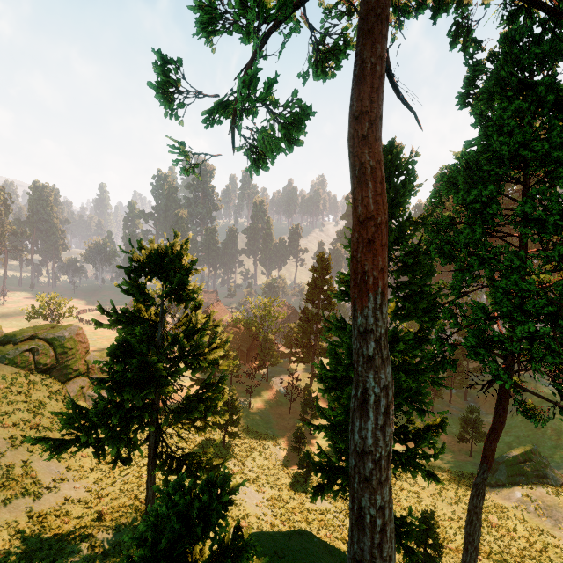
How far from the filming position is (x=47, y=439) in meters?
12.3

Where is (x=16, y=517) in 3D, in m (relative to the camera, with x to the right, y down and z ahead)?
(-14.56, 12.97, 15.45)

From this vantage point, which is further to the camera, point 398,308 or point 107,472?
point 107,472

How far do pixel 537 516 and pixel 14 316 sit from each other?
363ft

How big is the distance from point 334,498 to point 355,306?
11.3 metres

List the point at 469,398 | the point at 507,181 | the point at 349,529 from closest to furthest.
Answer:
the point at 349,529, the point at 507,181, the point at 469,398

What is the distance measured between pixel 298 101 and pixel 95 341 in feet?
218

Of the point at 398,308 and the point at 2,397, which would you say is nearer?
the point at 398,308

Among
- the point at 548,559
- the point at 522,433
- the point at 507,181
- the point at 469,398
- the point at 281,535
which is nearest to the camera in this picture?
the point at 281,535

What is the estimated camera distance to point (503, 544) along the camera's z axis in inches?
747

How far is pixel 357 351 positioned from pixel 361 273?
2.49m

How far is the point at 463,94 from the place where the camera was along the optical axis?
14352mm

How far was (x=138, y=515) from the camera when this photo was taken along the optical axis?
17078 mm

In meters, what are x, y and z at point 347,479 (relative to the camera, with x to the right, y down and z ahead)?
(3.54, 10.57, 15.00)

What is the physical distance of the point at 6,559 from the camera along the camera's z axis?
1327 cm

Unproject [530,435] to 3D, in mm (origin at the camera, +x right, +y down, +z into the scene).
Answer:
(31174, 19256, 35312)

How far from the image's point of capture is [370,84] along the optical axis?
30.6 ft

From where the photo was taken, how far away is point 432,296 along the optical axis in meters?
14.2

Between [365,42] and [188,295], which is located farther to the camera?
[188,295]

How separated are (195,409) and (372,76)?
16.3 metres

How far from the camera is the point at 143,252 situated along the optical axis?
44.7 feet

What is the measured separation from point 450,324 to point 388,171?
27.5 ft

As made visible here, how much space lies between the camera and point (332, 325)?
1617 cm
